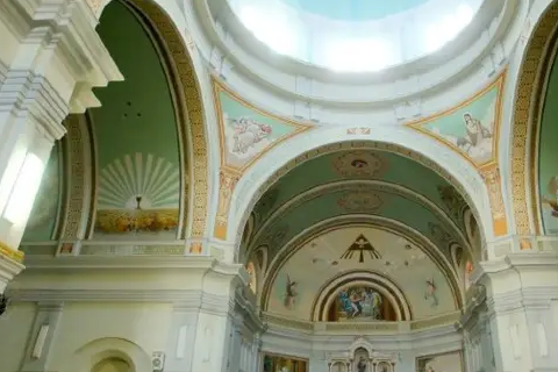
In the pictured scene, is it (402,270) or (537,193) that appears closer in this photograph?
(537,193)

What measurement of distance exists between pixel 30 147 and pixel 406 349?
1678 centimetres

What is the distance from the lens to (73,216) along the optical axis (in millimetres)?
13155

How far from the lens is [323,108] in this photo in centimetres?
1428

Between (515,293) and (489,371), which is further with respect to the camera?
(489,371)

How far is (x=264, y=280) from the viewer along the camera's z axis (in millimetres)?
18366

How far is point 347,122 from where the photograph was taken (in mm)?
14124

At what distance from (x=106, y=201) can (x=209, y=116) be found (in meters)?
3.25

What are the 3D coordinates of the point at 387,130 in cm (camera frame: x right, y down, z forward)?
(302, -152, 1372)

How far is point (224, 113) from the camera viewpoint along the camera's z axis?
13.2m

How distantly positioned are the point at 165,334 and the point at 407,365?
10.8 meters

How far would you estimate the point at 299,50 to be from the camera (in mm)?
15767

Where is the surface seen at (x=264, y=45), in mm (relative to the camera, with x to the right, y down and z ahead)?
(-325, -3829, 14138)

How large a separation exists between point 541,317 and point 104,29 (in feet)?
36.0

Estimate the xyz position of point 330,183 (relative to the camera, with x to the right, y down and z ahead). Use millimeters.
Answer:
(1744, -100, 16557)

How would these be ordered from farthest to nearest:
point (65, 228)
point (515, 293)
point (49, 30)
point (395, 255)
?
point (395, 255) > point (65, 228) > point (515, 293) > point (49, 30)

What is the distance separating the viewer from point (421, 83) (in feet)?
45.5

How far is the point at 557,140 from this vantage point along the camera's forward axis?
11281 millimetres

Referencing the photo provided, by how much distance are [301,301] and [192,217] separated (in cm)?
871

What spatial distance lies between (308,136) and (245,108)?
6.02 feet

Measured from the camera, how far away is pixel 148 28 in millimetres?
11109

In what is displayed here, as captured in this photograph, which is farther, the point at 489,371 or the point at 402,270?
the point at 402,270

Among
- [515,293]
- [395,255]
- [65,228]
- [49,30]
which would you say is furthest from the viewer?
[395,255]
